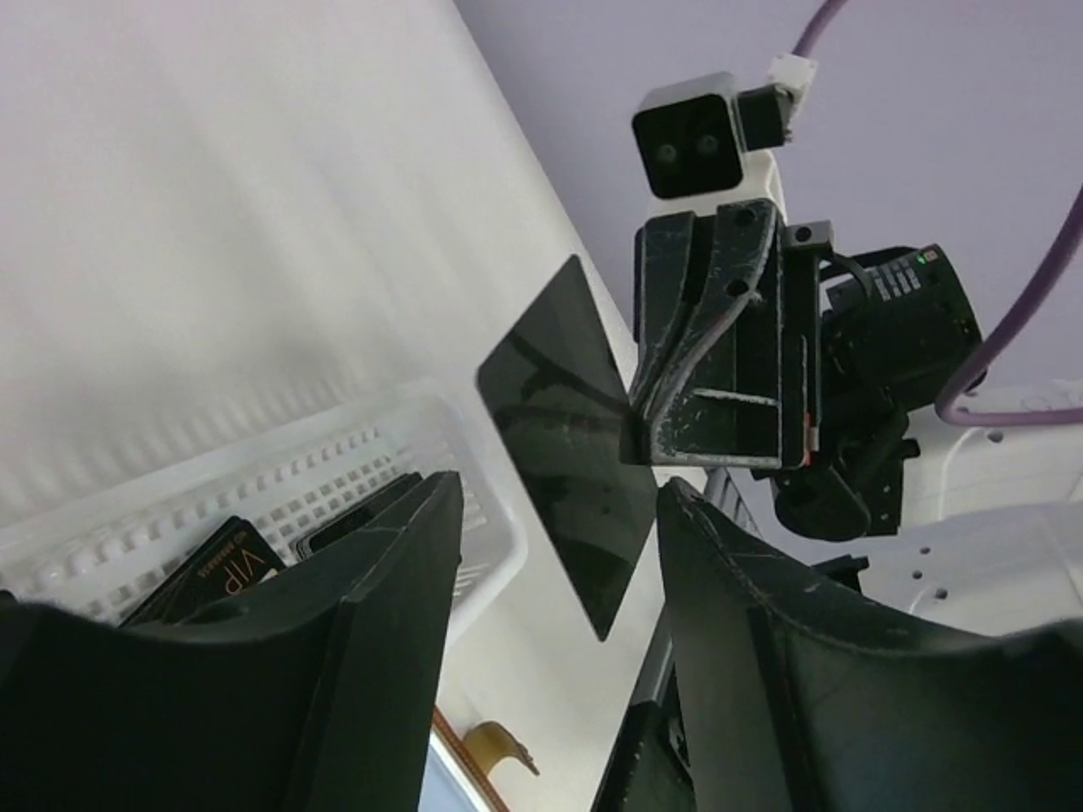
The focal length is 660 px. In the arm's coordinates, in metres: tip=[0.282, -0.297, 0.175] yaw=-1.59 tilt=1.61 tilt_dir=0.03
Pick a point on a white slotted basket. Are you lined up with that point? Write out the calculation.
White slotted basket: pixel (92, 557)
Where the gripper would land if it went straight down: (554, 492)
Gap right in the image: about -0.043 m
Gap up in the image: about 0.020 m (as if seen from straight overhead; perspective puts the point's pixel below the landing spot)
Image right, in the arm's axes = (cos(yaw), sin(yaw)) = (cos(-1.59), sin(-1.59)) = (-0.019, -1.000)
Image up, in the arm's axes = (-sin(yaw), cos(yaw)) = (1.000, -0.019)
Move = gap right * image right + gap up * image up = -0.043 * (-0.019, -1.000) + 0.020 * (1.000, -0.019) = (0.021, 0.043) m
Target = tip + move = (0.282, -0.297) + (0.021, 0.043) = (0.303, -0.254) m
Length of the move = sqrt(0.021^2 + 0.043^2) = 0.048 m
Lined up (within 0.02 m)? 0.048 >= 0.02, so no
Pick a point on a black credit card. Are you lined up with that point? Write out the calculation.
Black credit card: pixel (234, 559)
Where the gripper would land if it went straight down: (554, 492)
Gap right in the image: about -0.001 m
Gap up in the image: about 0.038 m (as if seen from straight overhead; perspective puts the point's pixel below the landing spot)
Image right, in the arm's axes = (cos(yaw), sin(yaw)) = (cos(-1.59), sin(-1.59)) = (-0.019, -1.000)
Image up, in the arm's axes = (-sin(yaw), cos(yaw)) = (1.000, -0.019)
Move = gap right * image right + gap up * image up = -0.001 * (-0.019, -1.000) + 0.038 * (1.000, -0.019) = (0.038, 0.000) m
Target = tip + move = (0.282, -0.297) + (0.038, 0.000) = (0.320, -0.297) m
Length of the move = sqrt(0.038^2 + 0.000^2) = 0.038 m
Lined up (within 0.02 m)? 0.038 >= 0.02, so no
